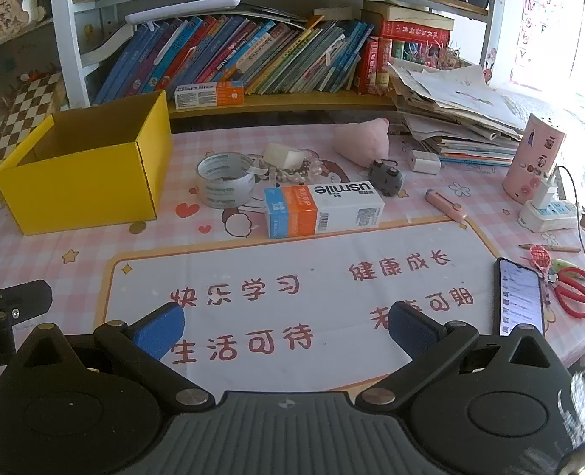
- estimated depth of the spot at 431,245: 15 inches
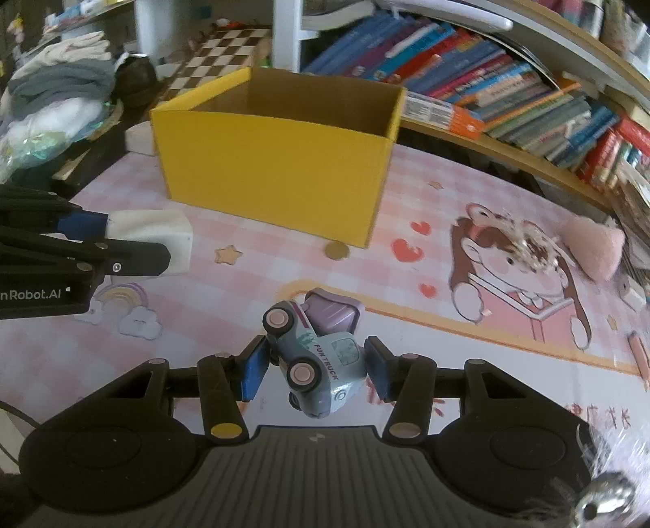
- estimated depth of the spot at 348,327: 5 inches
